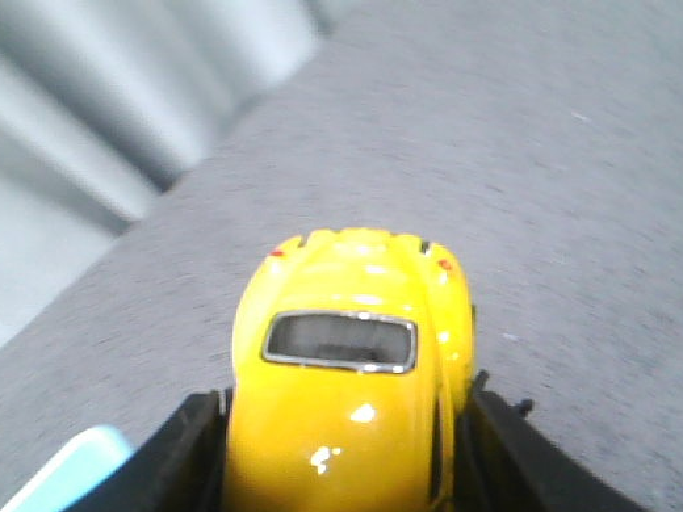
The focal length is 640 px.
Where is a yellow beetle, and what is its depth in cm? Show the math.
Location: (353, 335)
Opposite edges: (229, 424), (452, 436)
Span in the image = sqrt((452 - 229)^2 + (436 - 424)^2) = 223 px
Physical span: about 3.8 cm
Depth = focal length * physical span / span in the image = 640 * 3.8 / 223 = 10.9 cm
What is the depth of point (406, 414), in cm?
10.3
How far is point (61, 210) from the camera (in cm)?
42.0
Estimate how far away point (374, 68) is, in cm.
44.9
